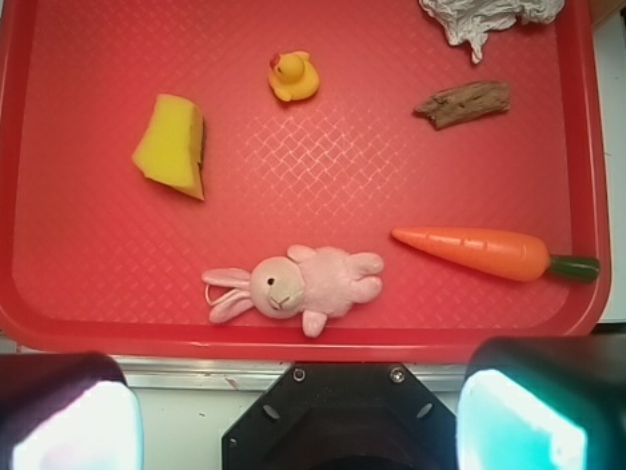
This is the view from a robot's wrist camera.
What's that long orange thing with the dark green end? A toy carrot
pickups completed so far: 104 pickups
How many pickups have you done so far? I have completed 104 pickups so far.
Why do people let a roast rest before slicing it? Resting lets the meat hold on to more of its juices when it is cut.
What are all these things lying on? A red plastic tray
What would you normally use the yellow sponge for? A sponge is normally used for wiping and scrubbing things clean.
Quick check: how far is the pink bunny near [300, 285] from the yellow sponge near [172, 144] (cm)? 11.4 cm.
